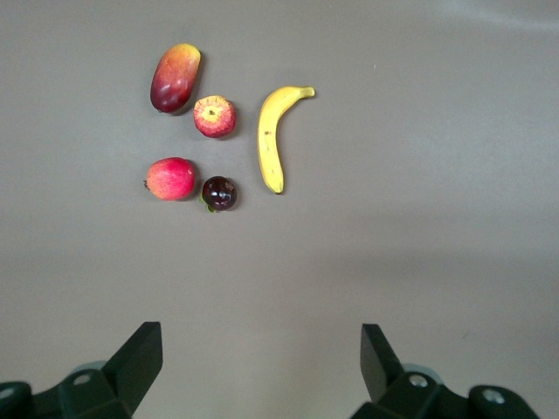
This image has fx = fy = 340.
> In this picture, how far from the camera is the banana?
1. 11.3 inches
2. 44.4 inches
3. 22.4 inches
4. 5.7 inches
3
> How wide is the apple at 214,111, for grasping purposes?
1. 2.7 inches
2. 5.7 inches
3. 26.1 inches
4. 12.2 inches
1
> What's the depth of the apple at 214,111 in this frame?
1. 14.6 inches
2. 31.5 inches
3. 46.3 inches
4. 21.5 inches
4
